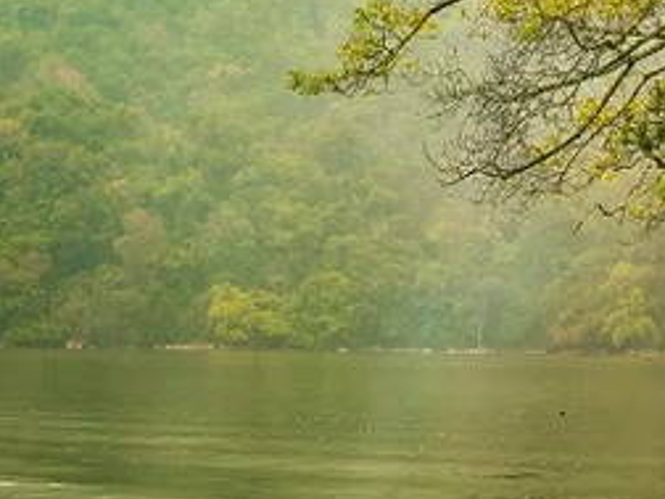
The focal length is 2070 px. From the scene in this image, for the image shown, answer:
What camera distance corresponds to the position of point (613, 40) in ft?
143

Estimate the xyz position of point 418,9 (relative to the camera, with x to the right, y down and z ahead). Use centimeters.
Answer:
(187, -523, 4492)

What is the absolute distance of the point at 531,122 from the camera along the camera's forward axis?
44.9 metres

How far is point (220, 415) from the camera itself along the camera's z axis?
65.9 m

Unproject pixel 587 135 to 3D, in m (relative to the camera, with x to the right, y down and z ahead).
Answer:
(5.57, -2.48, 45.00)

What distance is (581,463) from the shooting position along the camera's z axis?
1729 inches

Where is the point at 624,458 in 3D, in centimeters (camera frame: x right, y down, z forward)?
(647, 463, 4575)

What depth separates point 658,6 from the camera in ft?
145

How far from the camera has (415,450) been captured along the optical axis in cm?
4837

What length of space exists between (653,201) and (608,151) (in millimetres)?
2181

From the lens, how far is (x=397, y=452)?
4733cm

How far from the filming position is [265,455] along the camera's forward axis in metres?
45.8

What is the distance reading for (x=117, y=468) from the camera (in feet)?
134

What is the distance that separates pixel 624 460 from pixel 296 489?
37.3 feet

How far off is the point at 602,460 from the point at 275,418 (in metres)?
21.3
